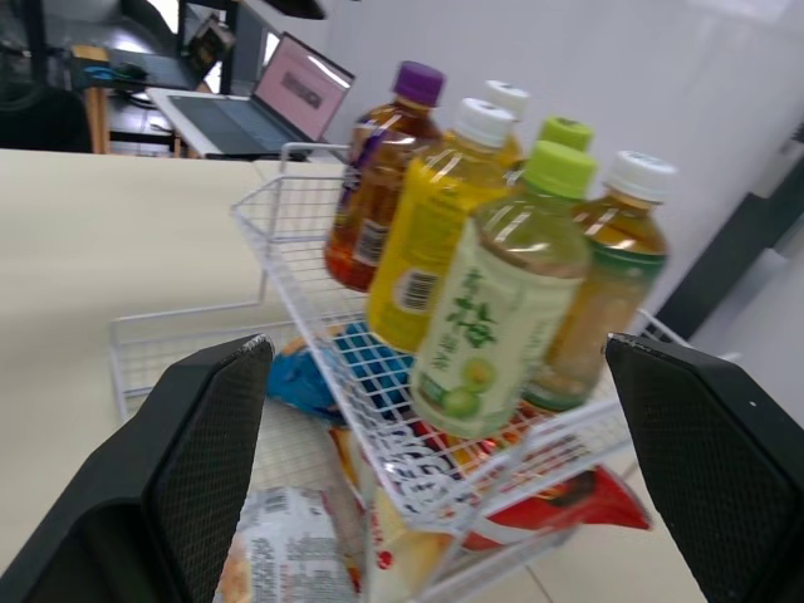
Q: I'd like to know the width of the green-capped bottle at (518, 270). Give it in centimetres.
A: 6 cm.
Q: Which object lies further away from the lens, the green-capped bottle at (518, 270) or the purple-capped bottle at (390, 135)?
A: The purple-capped bottle.
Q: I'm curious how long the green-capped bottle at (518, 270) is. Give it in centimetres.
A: 15 cm.
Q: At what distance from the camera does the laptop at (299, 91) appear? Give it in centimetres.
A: 124 cm.
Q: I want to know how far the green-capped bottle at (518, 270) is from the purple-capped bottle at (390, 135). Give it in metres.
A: 0.13 m.
